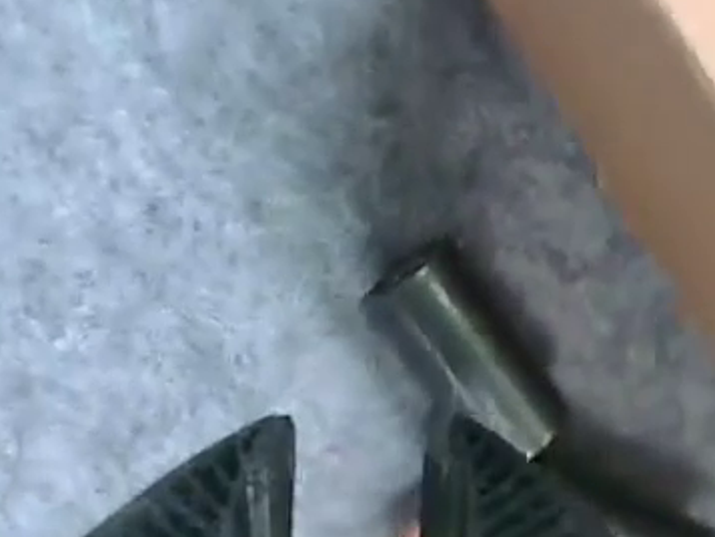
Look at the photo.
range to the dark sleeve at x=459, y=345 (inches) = 5.6
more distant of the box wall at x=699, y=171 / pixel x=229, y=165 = pixel x=229, y=165
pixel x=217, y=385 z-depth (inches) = 6.2
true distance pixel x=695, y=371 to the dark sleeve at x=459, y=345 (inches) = 1.9
